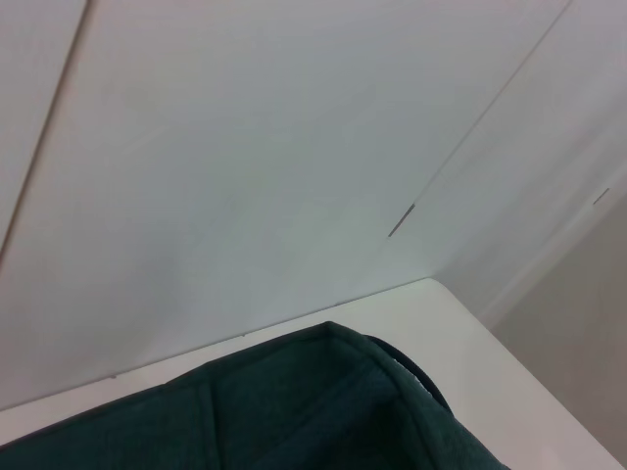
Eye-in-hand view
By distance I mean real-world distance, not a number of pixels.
The segment joining the spot at (617, 78) and the spot at (156, 141) has a length of twenty-four inches.
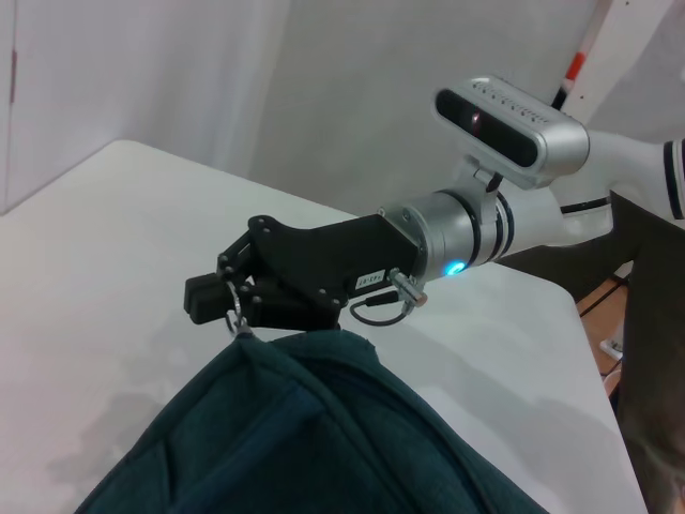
The segment joining the spot at (543, 271) and the spot at (527, 314) has a length of fifteen inches.
